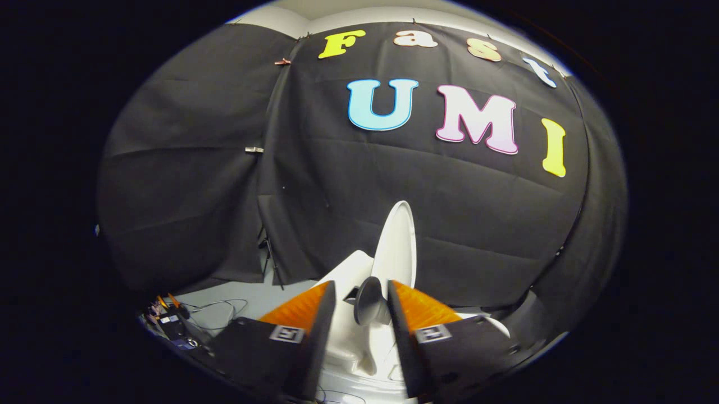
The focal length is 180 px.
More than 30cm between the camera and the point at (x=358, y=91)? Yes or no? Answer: yes
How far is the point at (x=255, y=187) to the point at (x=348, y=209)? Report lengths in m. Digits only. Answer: 0.575
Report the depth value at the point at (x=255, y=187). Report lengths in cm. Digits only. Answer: 91.8
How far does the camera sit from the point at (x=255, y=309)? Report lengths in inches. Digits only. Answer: 30.4
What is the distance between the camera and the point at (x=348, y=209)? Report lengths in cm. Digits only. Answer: 92.3
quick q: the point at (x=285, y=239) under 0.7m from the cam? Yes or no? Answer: no
